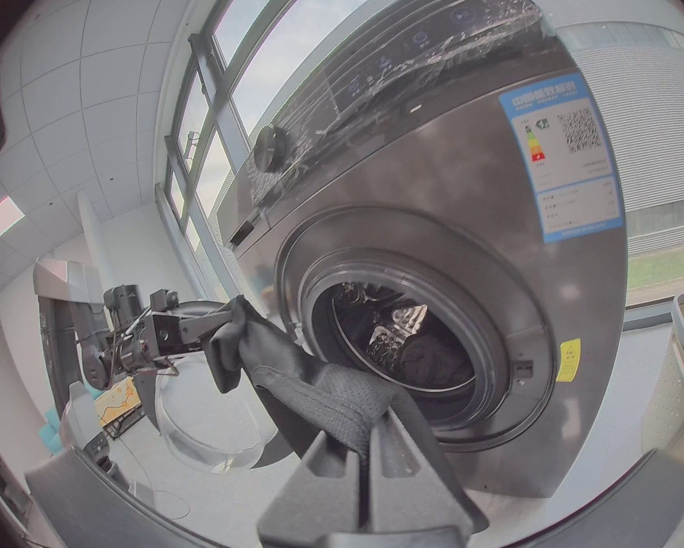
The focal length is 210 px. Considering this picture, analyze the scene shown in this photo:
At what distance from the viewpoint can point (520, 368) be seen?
16.6cm

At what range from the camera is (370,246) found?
0.751 ft

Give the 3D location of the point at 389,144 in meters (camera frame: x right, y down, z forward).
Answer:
(0.038, -0.110, 0.160)

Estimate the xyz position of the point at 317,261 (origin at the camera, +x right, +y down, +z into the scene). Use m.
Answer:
(-0.035, -0.018, 0.297)

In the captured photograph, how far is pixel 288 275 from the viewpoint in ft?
1.163

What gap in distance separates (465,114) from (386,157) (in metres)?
0.073

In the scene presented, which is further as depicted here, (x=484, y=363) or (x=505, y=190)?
(x=484, y=363)

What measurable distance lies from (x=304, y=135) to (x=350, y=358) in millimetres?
421

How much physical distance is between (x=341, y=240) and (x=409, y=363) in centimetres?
35.6

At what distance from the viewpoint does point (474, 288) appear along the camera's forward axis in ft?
0.569

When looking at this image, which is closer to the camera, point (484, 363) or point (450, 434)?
point (484, 363)

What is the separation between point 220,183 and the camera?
1747mm

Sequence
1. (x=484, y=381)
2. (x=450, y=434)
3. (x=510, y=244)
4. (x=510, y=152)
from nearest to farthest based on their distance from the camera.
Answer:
(x=510, y=152), (x=510, y=244), (x=484, y=381), (x=450, y=434)

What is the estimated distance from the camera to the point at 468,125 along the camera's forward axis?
118 mm

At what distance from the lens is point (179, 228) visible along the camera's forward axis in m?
3.157

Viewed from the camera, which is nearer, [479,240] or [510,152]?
[510,152]

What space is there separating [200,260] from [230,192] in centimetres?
346.8

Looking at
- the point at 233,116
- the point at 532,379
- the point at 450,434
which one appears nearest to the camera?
the point at 532,379

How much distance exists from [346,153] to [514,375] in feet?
0.960

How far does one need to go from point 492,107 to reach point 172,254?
14.511 feet

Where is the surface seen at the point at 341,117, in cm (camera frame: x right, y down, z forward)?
(-0.3, -14.2, 16.6)

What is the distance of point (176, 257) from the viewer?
3.239 m

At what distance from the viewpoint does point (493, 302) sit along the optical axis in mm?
165
